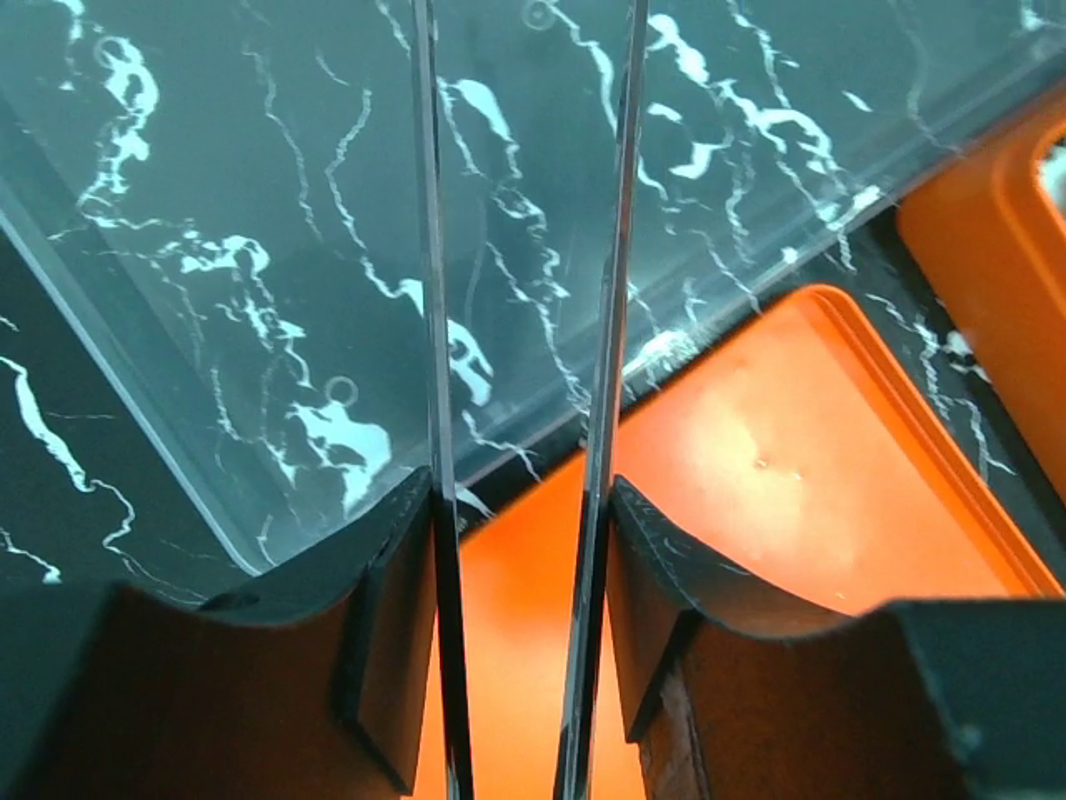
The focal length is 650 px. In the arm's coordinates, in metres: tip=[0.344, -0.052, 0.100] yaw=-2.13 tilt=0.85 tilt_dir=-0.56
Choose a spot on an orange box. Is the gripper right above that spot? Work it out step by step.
Orange box: at (983, 229)
Spot straight below the gripper: (528, 455)
Gap right in the image ≈ 0.137 m
Gap up in the image ≈ 0.075 m
Image right, in the arm's axes = (cos(yaw), sin(yaw)) = (cos(-2.13), sin(-2.13)) = (-0.531, -0.848)
Image up, in the arm's axes = (-sin(yaw), cos(yaw)) = (0.848, -0.531)
Move = gap right · image right + gap up · image up = 0.137 · (-0.531, -0.848) + 0.075 · (0.848, -0.531) = (-0.009, -0.156) m
New position = tip + move = (0.344, -0.052) + (-0.009, -0.156) = (0.335, -0.208) m
Distance to move = √((-0.009)² + (-0.156)²) = 0.156 m
Lined up (within 0.02 m)? 0.156 ≥ 0.02, so no
